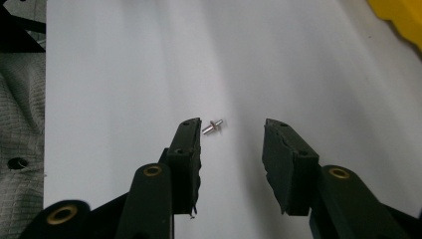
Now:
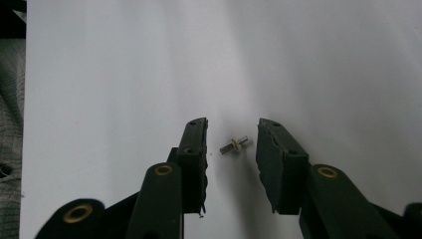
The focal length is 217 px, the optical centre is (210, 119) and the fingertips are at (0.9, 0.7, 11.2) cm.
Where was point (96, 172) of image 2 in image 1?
[105, 155]
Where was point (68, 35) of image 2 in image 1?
[81, 47]
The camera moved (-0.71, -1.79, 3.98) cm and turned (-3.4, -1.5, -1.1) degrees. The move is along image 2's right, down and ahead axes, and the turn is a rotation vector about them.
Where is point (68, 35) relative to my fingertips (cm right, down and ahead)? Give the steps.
Match in image 1: (81, 47)
Lens distortion: small
With the camera's turn undone = (81, 47) rotated by (3.4, 1.5, 1.1) degrees = (87, 31)
Disparity in x = 87 - 68 = 19 px
Pixels from centre = 87 - 210 = -123 px
Depth = (focal length × move right - pixels from centre × move ahead) / disparity = (217 × (-0.71) - (-123) × 3.98) / 19 = (-154.07 - (-489.54)) / 19 = 335.47 / 19 = 17.7 cm
Right of the camera ≈ -11.8 cm
Down from the camera ≈ -6.9 cm
From the fingertips = (right, down, depth) - fingertips = (-11.8, -6.9, 17.7) - (0.9, 0.7, 11.2) = (-12.7, -7.6, 6.5) cm
If I closed now, would that point be between the fingertips? no
